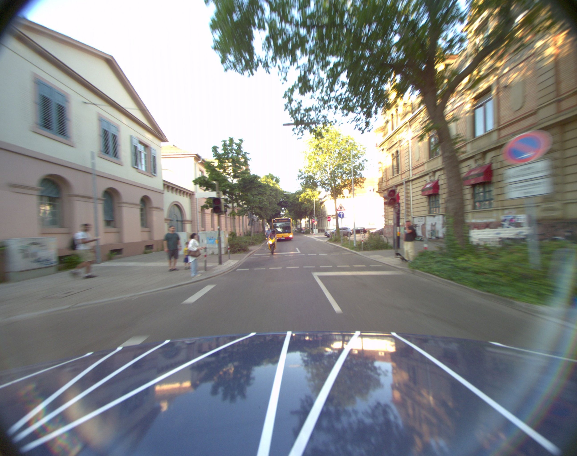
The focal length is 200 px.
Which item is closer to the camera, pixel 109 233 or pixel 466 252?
pixel 466 252

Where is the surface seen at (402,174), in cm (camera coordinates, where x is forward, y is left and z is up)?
(1795, -1002, 489)

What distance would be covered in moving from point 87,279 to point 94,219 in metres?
4.16

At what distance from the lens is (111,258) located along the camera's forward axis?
1054 cm

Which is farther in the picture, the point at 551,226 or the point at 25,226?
the point at 551,226

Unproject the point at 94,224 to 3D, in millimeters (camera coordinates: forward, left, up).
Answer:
(9567, 9195, 247)

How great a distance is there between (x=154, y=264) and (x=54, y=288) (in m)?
3.98

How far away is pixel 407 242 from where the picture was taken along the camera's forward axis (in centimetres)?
826

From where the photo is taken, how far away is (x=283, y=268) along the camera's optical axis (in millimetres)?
8884

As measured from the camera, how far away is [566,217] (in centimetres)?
767

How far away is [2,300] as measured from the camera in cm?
538

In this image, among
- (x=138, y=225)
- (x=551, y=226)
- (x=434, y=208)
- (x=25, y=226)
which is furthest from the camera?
(x=434, y=208)

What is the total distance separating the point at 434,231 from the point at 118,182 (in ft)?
66.4

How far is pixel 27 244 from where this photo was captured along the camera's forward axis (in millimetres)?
6950

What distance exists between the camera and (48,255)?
7.54 metres

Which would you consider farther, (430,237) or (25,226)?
(430,237)

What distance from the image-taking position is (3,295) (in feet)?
19.1

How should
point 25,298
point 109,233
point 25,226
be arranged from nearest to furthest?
point 25,298 < point 25,226 < point 109,233

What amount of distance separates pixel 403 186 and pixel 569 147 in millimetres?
10635

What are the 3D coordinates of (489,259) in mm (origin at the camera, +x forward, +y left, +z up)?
(5887, -5818, -862)

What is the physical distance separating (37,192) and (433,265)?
1429 cm

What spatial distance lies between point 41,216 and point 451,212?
14.9 meters

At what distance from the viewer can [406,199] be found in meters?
17.4
